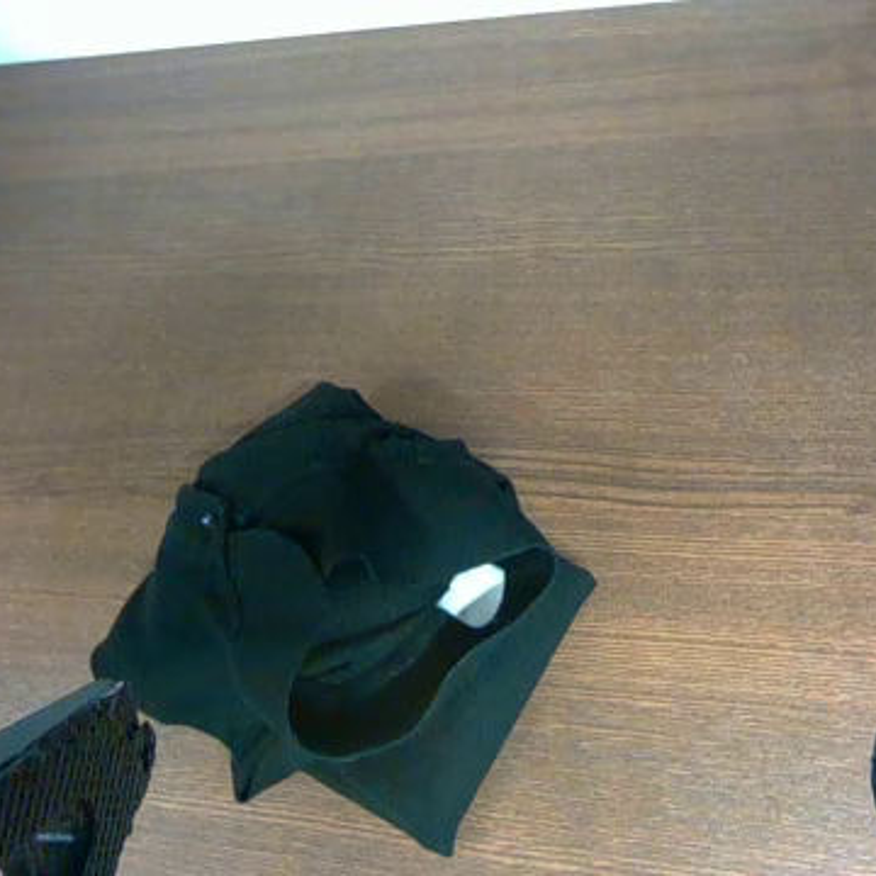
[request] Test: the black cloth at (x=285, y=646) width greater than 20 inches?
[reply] No
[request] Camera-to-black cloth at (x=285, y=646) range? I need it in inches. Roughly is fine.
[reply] 14 inches from the camera.
